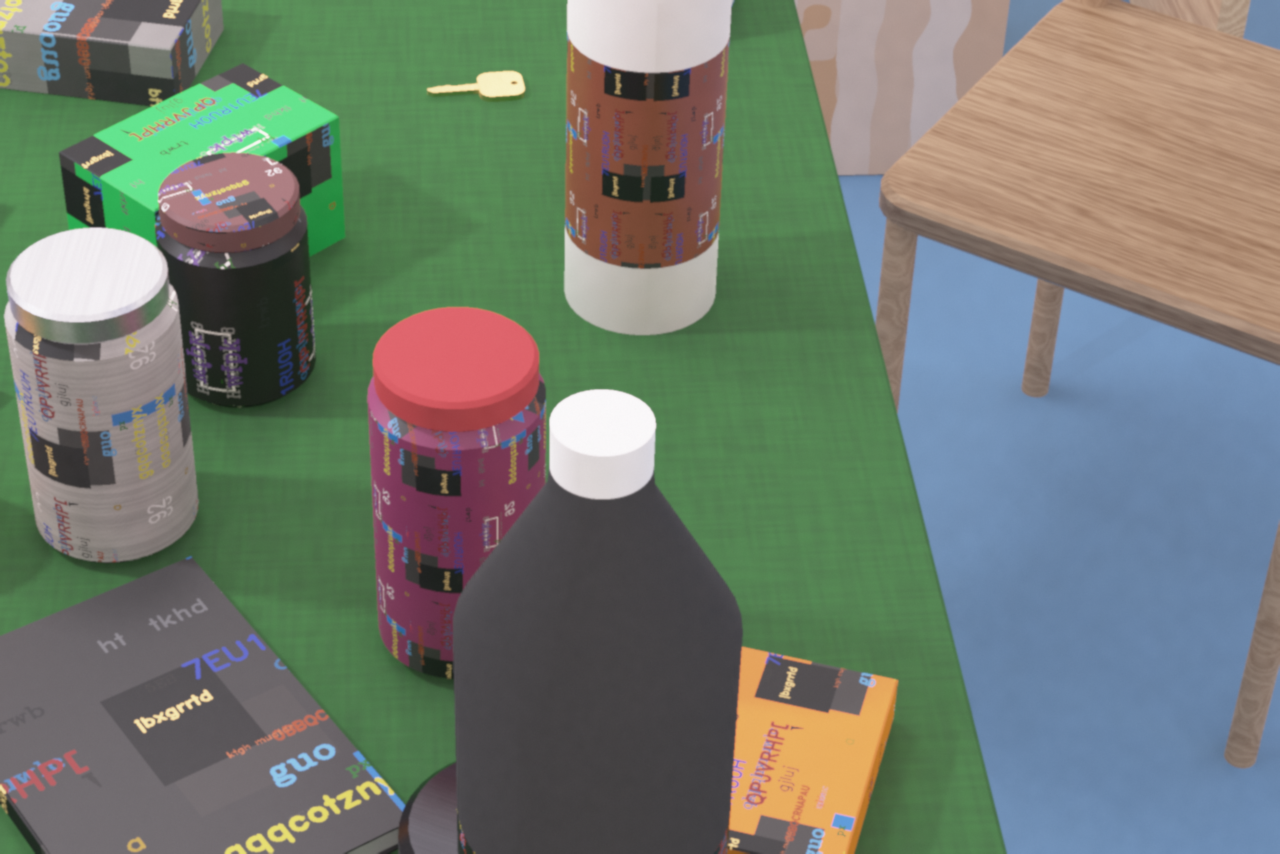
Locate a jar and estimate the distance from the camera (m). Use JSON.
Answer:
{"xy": [239, 277], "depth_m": 1.194}

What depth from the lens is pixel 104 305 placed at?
1.08m

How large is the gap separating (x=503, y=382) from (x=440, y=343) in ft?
0.12

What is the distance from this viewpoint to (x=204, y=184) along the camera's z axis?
120.6 cm

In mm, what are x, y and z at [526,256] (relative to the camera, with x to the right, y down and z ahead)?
(-58, -87, 1350)

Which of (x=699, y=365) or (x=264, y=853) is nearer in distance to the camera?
(x=264, y=853)

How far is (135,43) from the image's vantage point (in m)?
1.43

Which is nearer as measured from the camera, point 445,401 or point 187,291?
point 445,401

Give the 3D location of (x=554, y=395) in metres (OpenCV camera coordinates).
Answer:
(-0.041, -0.015, 1.262)

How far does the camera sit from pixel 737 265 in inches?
53.11

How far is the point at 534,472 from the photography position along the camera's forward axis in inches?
41.59

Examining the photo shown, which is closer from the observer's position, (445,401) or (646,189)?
(445,401)

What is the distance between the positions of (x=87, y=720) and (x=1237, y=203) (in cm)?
137.8

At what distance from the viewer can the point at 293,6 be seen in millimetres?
1539

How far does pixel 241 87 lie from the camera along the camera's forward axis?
4.362 feet

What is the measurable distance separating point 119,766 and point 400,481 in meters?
0.16

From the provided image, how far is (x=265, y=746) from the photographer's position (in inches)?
41.73

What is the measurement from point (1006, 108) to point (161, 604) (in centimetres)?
134.3
